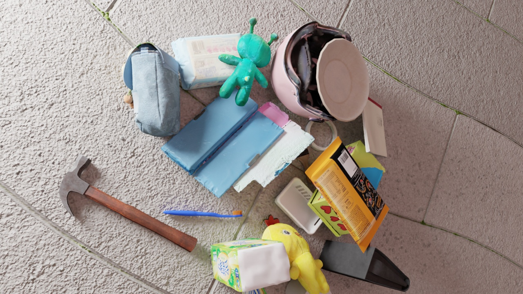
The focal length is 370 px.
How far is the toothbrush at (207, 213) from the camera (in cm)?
84.4
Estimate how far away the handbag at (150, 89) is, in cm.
79.1
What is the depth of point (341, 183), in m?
0.83
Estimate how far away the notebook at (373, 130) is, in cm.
99.6
